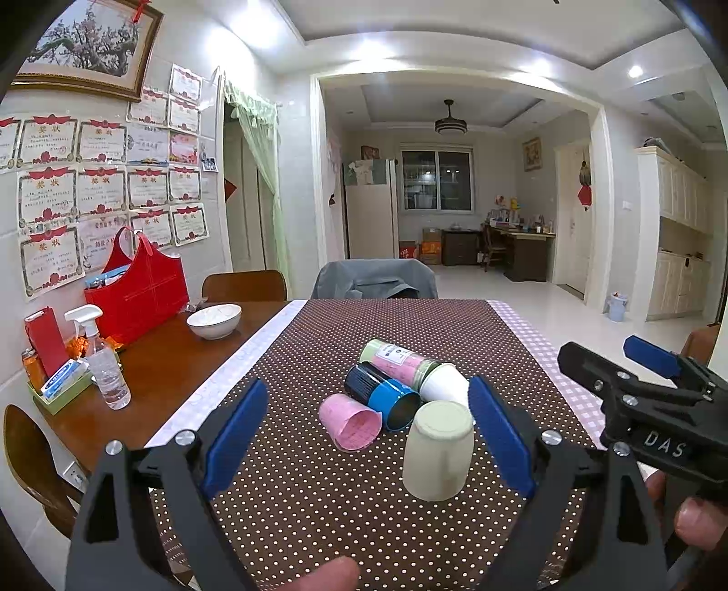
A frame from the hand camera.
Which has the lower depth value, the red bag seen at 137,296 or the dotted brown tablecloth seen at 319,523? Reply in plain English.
Going with the dotted brown tablecloth.

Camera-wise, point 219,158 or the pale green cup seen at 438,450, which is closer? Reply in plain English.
The closer one is the pale green cup seen at 438,450.

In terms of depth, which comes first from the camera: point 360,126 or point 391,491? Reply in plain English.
It's point 391,491.

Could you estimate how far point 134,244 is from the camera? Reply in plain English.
Approximately 83.6cm.

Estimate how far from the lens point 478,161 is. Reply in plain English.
It's 449.6cm away.

